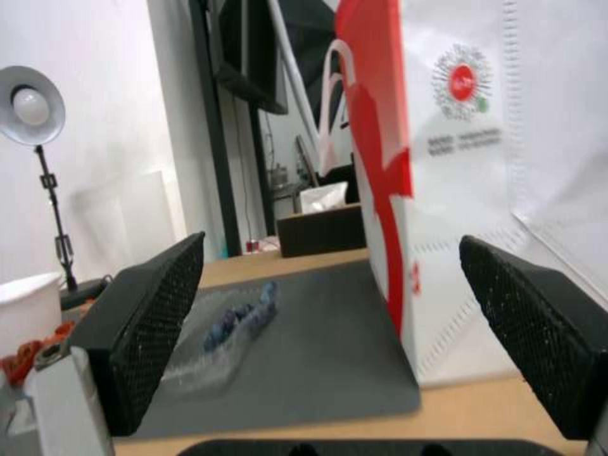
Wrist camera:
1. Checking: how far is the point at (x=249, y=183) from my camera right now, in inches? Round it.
55
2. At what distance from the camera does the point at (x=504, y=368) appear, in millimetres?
264
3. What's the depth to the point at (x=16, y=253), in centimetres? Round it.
102
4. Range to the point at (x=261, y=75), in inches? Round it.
48
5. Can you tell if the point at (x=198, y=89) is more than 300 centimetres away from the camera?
no
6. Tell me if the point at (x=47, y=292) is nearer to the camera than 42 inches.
yes
